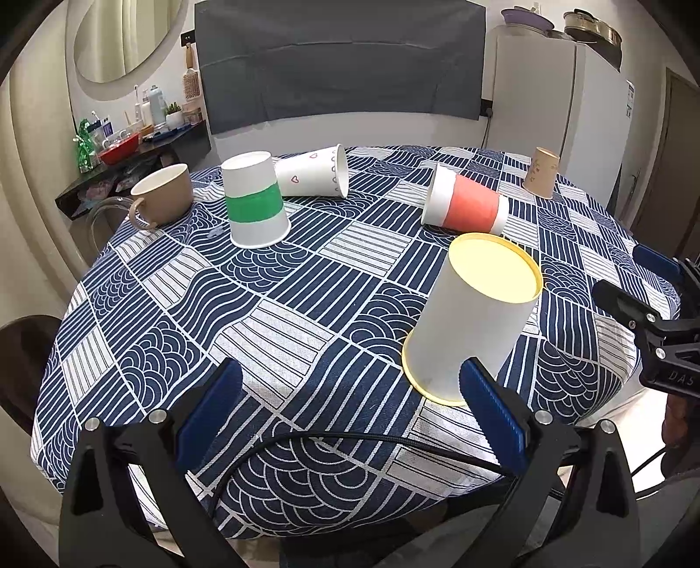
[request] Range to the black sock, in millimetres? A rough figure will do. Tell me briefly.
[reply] This photo doesn't show any black sock.
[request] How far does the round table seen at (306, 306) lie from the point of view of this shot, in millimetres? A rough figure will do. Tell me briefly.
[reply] The round table seen at (306, 306) sits 218 mm from the camera.
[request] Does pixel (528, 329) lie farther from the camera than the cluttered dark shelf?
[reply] no
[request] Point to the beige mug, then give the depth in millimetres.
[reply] (163, 194), 288 mm
